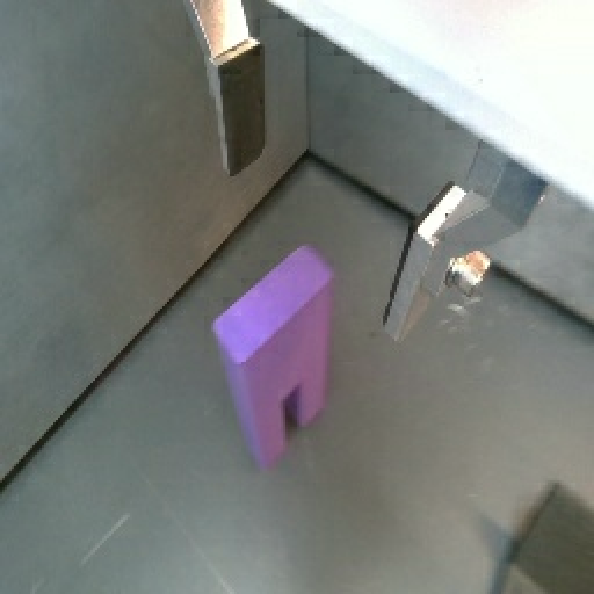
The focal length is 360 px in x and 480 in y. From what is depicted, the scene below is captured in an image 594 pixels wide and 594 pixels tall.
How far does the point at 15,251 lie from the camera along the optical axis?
0.732 ft

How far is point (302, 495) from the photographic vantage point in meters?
0.216

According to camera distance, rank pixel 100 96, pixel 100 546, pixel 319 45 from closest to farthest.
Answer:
pixel 100 546, pixel 100 96, pixel 319 45

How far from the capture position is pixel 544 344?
0.257 metres

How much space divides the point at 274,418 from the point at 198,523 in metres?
0.070

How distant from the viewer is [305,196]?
1.107ft

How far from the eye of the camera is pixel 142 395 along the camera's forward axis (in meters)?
0.249

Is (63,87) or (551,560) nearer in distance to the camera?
(551,560)

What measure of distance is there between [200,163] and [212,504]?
0.190 m

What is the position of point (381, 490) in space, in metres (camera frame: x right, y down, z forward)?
(0.055, 0.085, 0.216)

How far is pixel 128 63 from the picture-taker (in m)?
0.260

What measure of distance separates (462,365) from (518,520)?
0.077 meters

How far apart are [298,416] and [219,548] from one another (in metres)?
0.072

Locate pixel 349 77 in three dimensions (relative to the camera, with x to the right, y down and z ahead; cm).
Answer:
(5.5, -15.4, 33.5)

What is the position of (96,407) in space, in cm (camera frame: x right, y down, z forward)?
(-13.2, 5.5, 24.6)

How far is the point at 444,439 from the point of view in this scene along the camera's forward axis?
0.749 ft

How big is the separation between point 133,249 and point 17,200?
0.232 ft

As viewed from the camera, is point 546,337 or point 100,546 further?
point 546,337

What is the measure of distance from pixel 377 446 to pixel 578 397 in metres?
0.138

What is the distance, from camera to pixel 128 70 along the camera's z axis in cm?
26.1

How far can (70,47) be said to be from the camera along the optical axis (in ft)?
0.791

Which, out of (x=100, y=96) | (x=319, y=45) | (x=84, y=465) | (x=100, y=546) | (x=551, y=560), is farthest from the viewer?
(x=319, y=45)

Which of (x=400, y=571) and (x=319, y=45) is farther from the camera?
(x=319, y=45)
